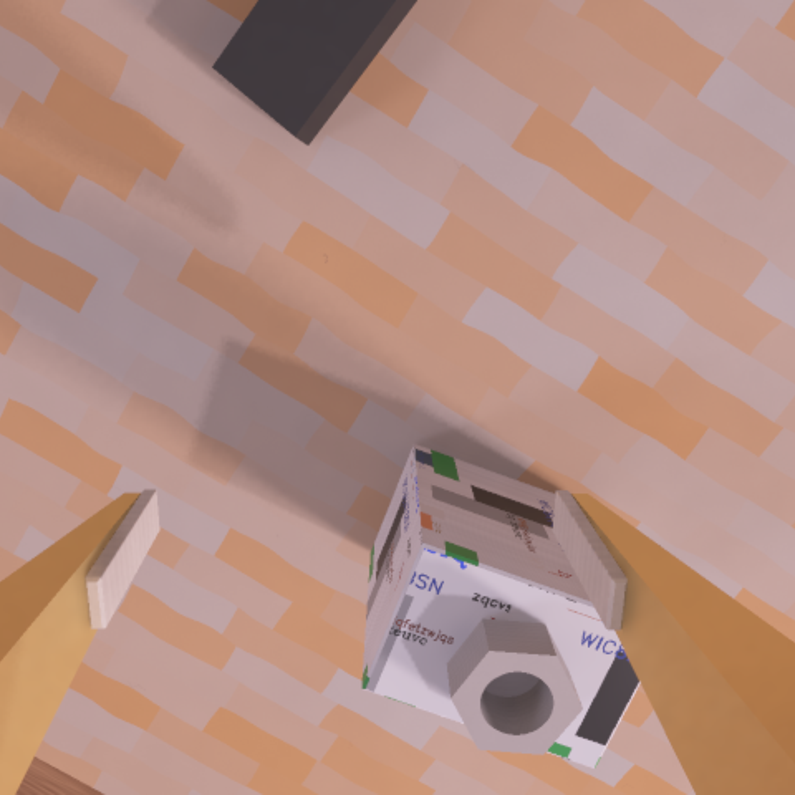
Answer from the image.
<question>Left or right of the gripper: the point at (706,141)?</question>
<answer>right</answer>
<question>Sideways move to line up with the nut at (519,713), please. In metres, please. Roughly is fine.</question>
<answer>right: 0.04</answer>
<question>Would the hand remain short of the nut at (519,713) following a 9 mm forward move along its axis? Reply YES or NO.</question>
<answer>YES</answer>
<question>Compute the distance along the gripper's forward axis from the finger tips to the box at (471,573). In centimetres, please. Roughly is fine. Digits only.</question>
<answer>3</answer>
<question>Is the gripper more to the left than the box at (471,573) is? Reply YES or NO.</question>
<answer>YES</answer>
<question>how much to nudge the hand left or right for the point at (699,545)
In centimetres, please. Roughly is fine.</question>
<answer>right: 12</answer>
